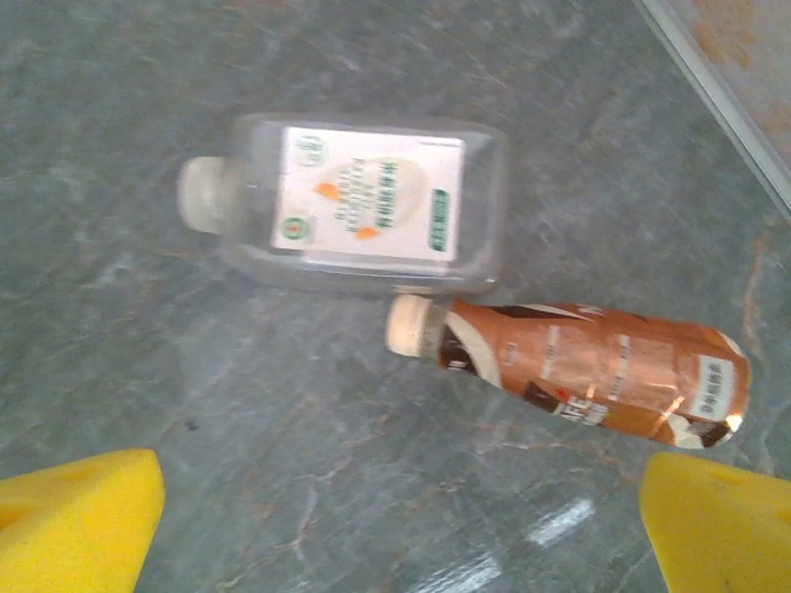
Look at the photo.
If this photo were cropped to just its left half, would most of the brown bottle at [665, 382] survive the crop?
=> no
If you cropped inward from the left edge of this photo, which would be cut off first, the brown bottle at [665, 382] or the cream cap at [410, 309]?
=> the cream cap
